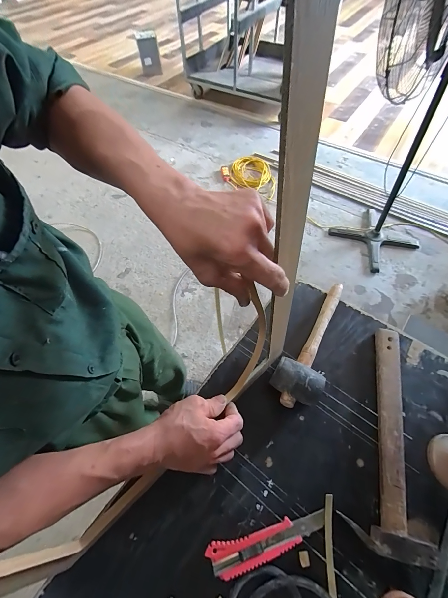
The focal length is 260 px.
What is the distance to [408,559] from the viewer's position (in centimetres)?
32.6

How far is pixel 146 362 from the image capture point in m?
0.652

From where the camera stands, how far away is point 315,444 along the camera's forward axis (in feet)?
1.375

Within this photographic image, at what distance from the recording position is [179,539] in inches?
14.33

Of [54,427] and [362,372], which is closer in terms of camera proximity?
[54,427]

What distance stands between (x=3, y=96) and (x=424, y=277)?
6.514 feet

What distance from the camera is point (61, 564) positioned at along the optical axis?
1.031 ft

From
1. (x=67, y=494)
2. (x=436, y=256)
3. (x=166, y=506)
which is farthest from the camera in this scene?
(x=436, y=256)

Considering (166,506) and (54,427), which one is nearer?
(54,427)

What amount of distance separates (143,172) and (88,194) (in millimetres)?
2193

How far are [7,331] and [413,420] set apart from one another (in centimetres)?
58.3

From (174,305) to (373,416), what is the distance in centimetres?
123.4

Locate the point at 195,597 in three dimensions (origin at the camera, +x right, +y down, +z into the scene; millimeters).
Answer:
(-38, 388, 334)

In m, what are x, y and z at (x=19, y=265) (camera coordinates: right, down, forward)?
(-0.178, -0.029, 0.224)

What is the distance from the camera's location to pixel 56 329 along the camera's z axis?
0.296 metres

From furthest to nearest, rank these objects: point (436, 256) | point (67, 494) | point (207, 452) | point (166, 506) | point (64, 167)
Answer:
point (64, 167) > point (436, 256) > point (166, 506) > point (207, 452) > point (67, 494)

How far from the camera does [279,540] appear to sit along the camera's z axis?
352mm

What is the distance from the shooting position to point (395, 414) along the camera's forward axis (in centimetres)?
41.7

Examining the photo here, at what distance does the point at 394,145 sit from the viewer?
7.057 ft

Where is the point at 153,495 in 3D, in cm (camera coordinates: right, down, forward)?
(-10.6, 29.5, 38.6)

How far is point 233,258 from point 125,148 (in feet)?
0.544

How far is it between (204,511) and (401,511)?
0.278 meters

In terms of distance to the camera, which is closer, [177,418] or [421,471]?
[177,418]
